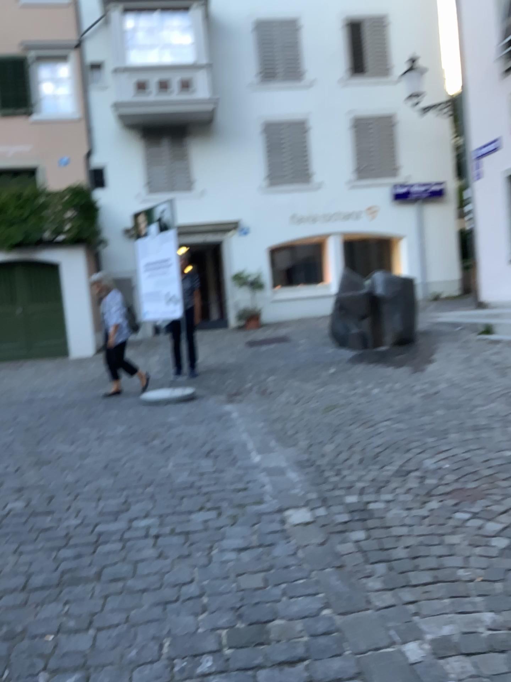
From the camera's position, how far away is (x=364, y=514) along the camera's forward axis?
2900 mm

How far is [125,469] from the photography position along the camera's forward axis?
12.8 ft

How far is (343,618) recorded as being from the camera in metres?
2.07

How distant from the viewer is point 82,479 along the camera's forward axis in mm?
3738

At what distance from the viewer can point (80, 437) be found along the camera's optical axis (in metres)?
4.74

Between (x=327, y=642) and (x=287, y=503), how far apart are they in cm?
119

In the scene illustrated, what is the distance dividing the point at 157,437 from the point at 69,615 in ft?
7.75

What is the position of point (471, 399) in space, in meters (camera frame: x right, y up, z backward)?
(1.81, -0.55, -4.77)

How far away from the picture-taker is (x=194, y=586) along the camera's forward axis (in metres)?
2.37

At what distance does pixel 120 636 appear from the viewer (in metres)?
2.08

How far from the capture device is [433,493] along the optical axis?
3057 millimetres

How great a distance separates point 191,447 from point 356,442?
47.8 inches

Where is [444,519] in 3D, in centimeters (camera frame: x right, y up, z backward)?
(91, -89, -274)

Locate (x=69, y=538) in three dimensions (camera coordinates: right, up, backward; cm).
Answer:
(-94, -104, -291)

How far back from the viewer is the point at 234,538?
278 cm

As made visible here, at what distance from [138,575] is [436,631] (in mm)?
1252
